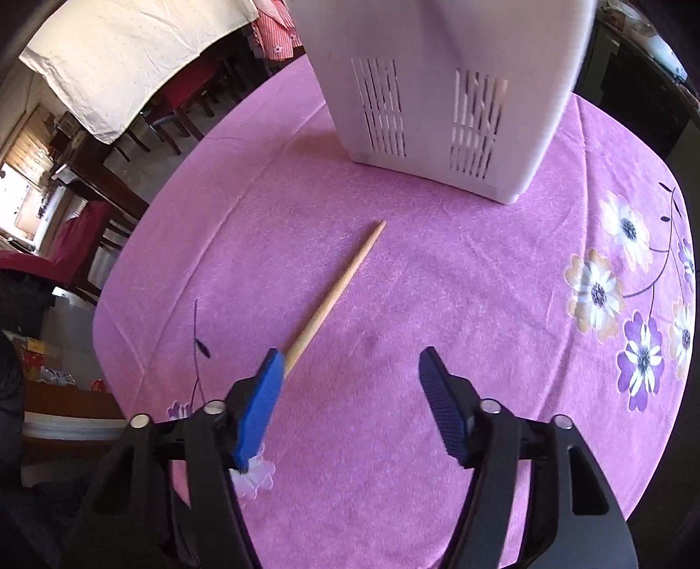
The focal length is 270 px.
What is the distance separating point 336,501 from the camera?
0.12 metres

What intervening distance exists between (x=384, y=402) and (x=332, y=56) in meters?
0.19

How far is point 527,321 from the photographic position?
0.13m

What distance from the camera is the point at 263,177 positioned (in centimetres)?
21.4

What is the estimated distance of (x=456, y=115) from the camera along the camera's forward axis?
0.11 metres

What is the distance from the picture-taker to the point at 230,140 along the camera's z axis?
0.25 meters

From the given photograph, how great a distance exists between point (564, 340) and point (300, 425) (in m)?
0.17

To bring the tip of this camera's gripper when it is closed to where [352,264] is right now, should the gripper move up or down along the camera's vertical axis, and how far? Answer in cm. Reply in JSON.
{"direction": "up", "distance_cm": 5.2}

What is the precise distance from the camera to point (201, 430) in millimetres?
61

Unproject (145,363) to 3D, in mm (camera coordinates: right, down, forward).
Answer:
(-181, 66, 185)

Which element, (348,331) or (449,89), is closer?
(449,89)

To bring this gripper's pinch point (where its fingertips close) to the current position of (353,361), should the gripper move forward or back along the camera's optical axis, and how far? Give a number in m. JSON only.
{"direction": "forward", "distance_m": 0.022}

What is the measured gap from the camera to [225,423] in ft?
0.22

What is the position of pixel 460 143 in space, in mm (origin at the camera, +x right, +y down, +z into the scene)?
(65, -83, 128)

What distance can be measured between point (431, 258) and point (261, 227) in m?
0.12

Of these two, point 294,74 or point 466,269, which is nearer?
point 466,269

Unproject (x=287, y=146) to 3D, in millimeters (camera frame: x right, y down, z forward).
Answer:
(-55, -132, 220)

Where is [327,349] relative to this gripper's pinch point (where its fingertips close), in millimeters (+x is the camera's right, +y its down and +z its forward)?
(-13, -1, 27)

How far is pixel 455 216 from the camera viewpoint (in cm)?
16.4

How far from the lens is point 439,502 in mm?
113

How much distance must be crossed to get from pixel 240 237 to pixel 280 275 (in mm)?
53

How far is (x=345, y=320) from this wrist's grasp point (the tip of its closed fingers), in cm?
3.5

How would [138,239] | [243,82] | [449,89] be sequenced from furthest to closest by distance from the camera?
[243,82], [138,239], [449,89]

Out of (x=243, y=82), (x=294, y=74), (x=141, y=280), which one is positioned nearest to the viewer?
(x=141, y=280)

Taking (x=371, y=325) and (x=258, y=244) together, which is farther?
(x=258, y=244)

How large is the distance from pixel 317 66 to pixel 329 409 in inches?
7.78

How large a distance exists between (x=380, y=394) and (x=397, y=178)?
146 millimetres
